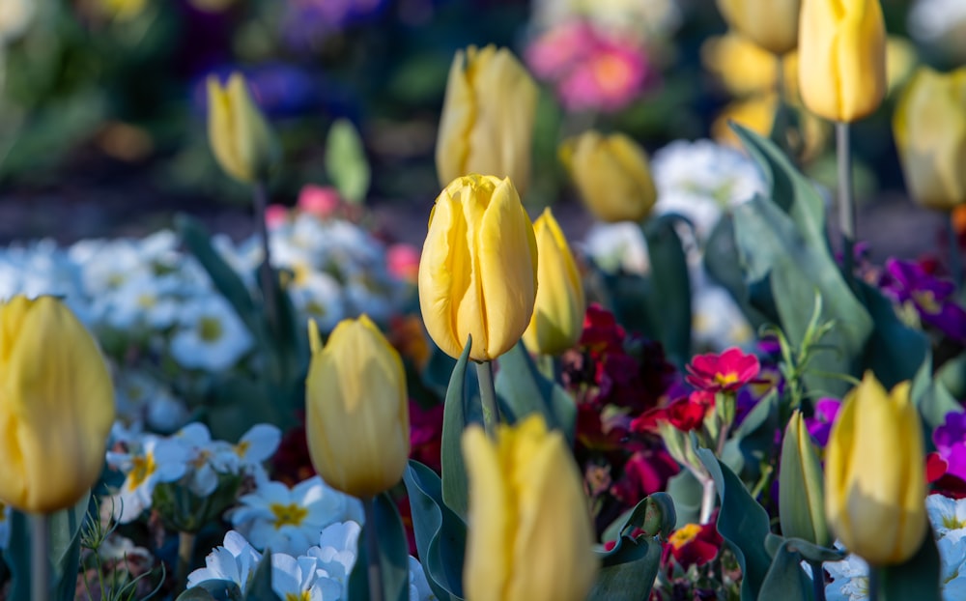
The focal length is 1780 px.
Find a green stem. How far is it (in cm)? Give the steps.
Position in the image: (845, 199)
Edges: (841, 122), (853, 288)
Span in the image = sqrt((853 - 841)^2 + (288 - 122)^2) = 166 px
Real span ≈ 6.3 cm
Distance from the camera = focal length * real span / span in the image = 1780 * 6.3 / 166 = 67.6 cm
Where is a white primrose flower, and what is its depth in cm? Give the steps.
Position in the image: (210, 335)
Edges: (180, 319), (243, 355)
Span in the image = sqrt((243 - 180)^2 + (355 - 319)^2) = 73 px
Real span ≈ 3.5 cm
Distance from the camera = focal length * real span / span in the image = 1780 * 3.5 / 73 = 85.3 cm
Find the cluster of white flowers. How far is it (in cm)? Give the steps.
Position in the image: (183, 463)
Edges: (111, 467), (279, 442)
Span in the image = sqrt((279 - 111)^2 + (467 - 442)^2) = 170 px
Real span ≈ 5.9 cm
Distance from the camera = focal length * real span / span in the image = 1780 * 5.9 / 170 = 61.8 cm
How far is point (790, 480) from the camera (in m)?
0.503
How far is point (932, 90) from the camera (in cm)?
69.0
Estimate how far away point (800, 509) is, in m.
0.506
